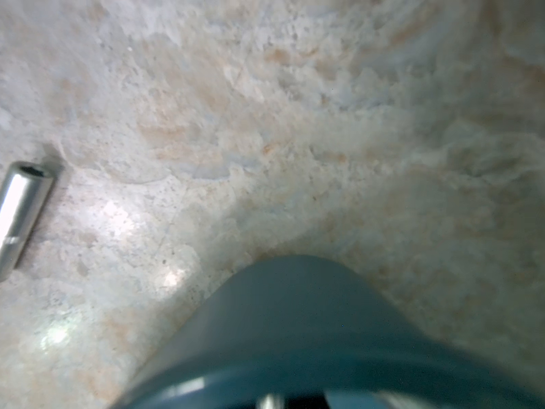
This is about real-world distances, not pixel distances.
Query: Between the spot at x=292, y=93 and the spot at x=372, y=281, how far is it? Reply in plain English.
Result: They're about 78 mm apart.
Query: Is the spot at x=497, y=359 nearer than 80 mm to the camera or not? Return a boolean.
Result: False
Query: How far into the scene is the spot at x=374, y=283, counting from the camera? Reply in plain English.
Result: Somewhere near 97 mm.
